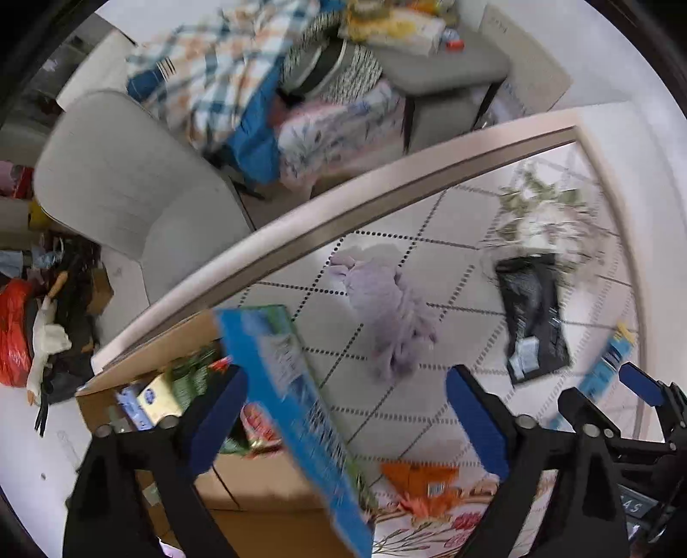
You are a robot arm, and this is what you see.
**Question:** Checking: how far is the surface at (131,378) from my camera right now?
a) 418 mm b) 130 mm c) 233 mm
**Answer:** c

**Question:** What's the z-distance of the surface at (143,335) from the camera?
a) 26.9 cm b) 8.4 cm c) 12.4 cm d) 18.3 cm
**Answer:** a

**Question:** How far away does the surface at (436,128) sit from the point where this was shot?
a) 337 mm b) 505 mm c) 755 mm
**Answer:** c

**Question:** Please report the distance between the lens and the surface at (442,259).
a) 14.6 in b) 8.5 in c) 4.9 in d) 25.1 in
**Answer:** b

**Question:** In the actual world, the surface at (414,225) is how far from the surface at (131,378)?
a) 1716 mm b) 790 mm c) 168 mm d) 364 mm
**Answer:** d

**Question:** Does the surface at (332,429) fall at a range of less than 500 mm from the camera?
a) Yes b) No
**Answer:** a

